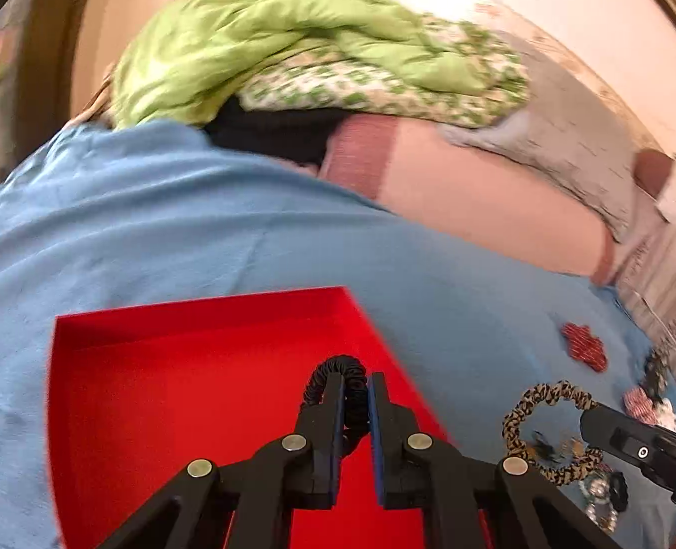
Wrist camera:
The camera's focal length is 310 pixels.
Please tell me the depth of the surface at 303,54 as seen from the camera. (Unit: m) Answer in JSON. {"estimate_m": 0.474}
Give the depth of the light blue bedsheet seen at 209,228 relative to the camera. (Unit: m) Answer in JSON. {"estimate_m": 0.318}
